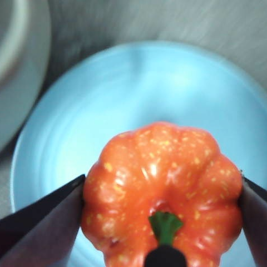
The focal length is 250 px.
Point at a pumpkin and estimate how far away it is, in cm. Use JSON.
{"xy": [162, 192], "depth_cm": 10.5}
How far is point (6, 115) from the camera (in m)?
0.143
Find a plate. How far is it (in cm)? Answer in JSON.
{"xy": [146, 94], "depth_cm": 21.1}
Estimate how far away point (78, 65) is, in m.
0.185
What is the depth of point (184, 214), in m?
0.104
